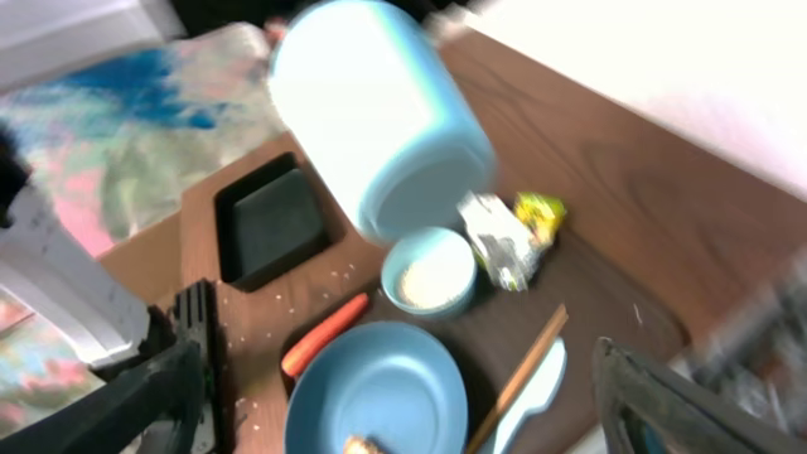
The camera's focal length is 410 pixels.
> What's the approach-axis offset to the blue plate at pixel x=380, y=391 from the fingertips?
28.0 centimetres along the approach axis.
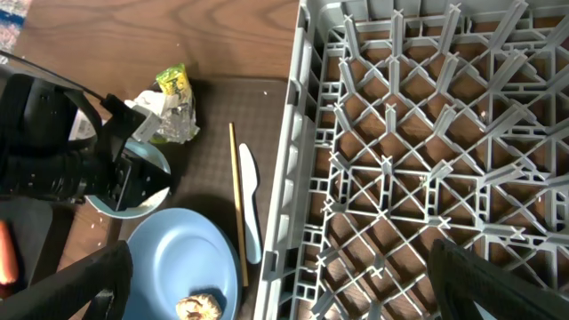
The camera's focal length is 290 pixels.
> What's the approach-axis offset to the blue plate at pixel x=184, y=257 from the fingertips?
26.1 centimetres along the approach axis.
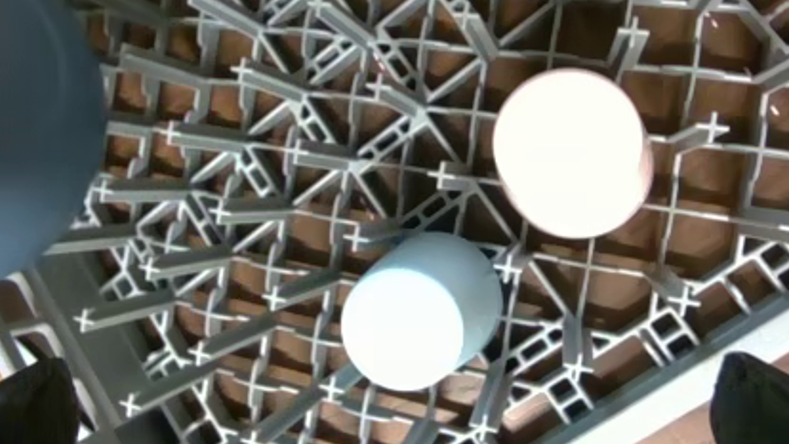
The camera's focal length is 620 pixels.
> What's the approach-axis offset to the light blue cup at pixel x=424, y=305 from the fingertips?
15.5 centimetres along the approach axis.
